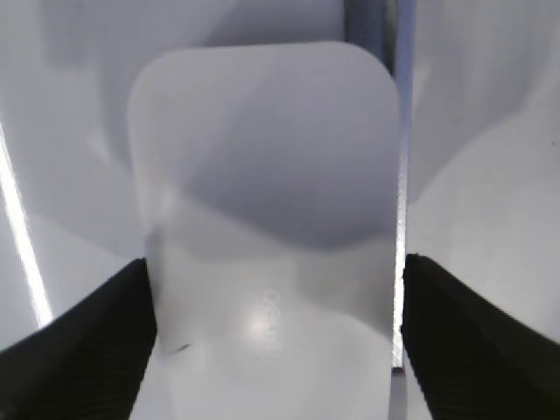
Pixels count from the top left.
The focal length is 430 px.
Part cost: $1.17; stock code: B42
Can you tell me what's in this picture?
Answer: It's a close-up of a pale, smooth object with rounded corners, in front of light grey surfaces, with a gripper finger at each lower side of the view.
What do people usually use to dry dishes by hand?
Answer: A tea towel
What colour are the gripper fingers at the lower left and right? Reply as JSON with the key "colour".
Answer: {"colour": "black"}
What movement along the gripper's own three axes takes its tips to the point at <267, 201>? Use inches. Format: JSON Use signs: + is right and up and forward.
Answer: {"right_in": -0.1, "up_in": 1.1, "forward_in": -0.2}
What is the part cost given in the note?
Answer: The part cost is $1.17.
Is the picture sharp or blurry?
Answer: It is rather soft and blurry, with little fine detail.
